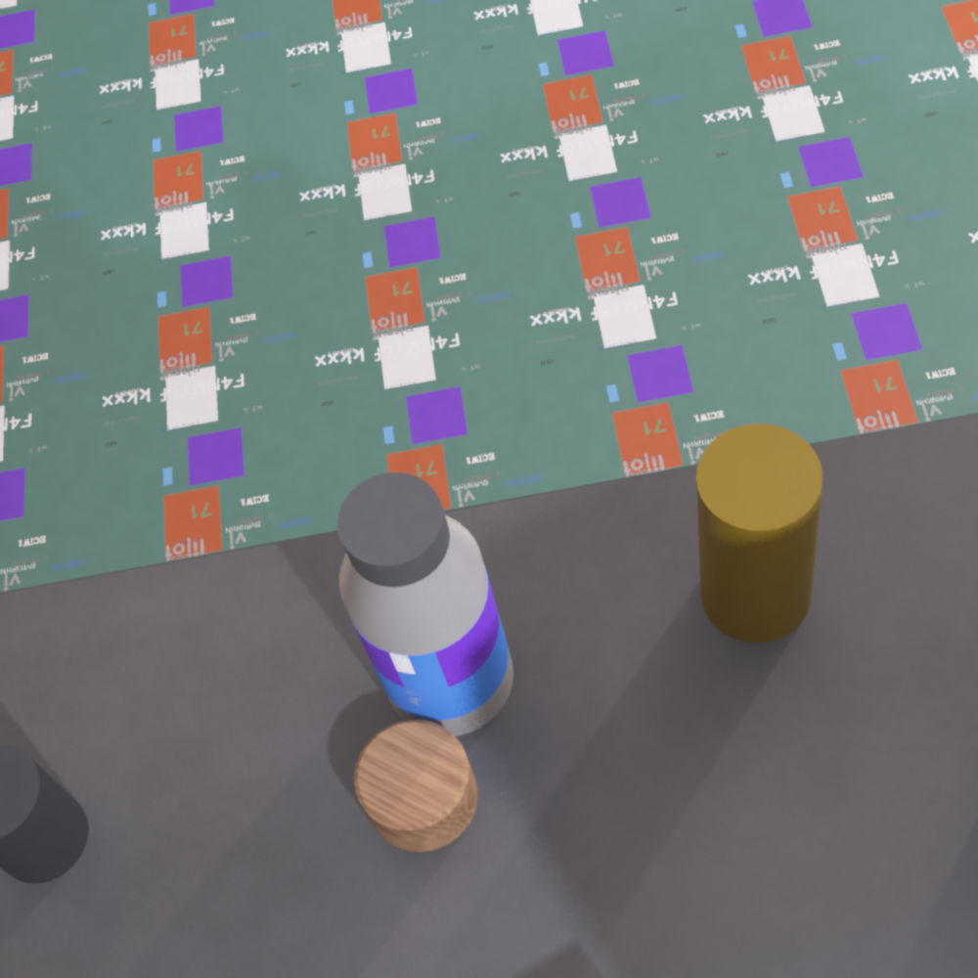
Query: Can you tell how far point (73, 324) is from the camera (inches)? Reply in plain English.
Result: Its depth is about 66in.
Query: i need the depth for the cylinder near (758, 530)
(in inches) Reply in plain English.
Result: Roughly 18in from the viewpoint.
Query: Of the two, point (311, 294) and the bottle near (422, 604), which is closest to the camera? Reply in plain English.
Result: Pretty sure it's the bottle near (422, 604).
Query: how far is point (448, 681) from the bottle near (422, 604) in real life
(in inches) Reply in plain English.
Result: approx 2in
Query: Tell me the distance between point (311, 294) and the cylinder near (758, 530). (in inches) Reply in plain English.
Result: That's roughly 49in.
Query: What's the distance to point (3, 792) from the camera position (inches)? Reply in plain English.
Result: Somewhere near 19in.
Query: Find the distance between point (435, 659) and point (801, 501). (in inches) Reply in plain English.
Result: That's roughly 5in.
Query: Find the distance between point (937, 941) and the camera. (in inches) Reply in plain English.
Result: Its depth is about 19in.
